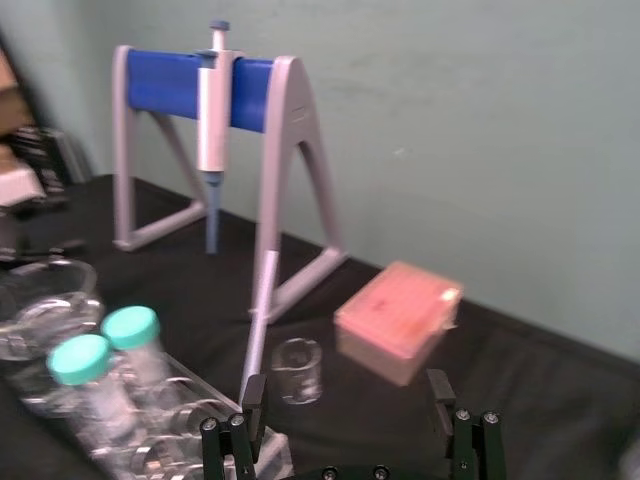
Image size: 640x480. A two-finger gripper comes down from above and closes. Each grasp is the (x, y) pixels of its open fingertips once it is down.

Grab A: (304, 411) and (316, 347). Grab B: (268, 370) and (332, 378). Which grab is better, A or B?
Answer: A

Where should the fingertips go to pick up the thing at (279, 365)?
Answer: [[296, 403], [329, 367]]

